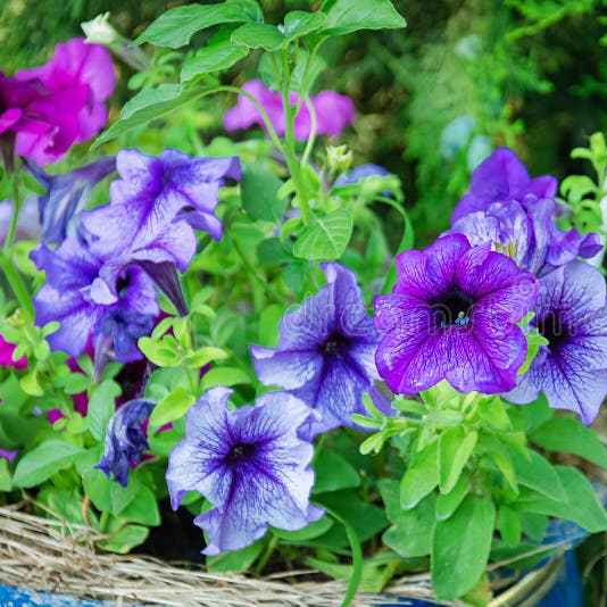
> The light purple flower with veins at (244, 467): more than 0.3 m from the lens or not? Reply YES or NO.
YES.
> Could you check if the purple petunia flower at (326, 351) is closer to the camera than 0.3 m? Reply YES or NO.
NO.
> Give the depth of the green leaf at (151, 107) relative to the camera.
Somewhere near 0.571 m.
> Now find how far the light purple flower with veins at (244, 467) is from the green leaf at (151, 107).
Around 0.159 m.
> So how far away from us is the surface at (540, 422) in this picture?
Approximately 0.657 m.
> Looking at this photo, what's the depth of the surface at (161, 194)?
Roughly 0.621 m from the viewpoint.
> Could you work out the distance between the surface at (565, 271) and the purple petunia flower at (326, 351)?
Around 0.115 m.
